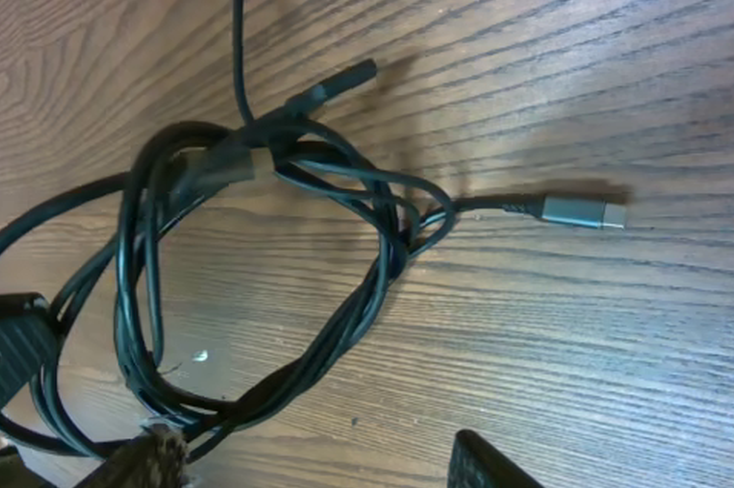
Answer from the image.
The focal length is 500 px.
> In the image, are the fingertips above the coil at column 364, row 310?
No.
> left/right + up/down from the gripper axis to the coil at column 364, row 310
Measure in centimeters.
Go 1.9 cm to the right and 4.4 cm down.
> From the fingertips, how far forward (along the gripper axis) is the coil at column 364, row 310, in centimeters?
13.5 cm in the pointing direction.
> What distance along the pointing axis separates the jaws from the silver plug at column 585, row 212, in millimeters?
That'd be 105 mm.
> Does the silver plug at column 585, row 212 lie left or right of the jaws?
Right, I think.
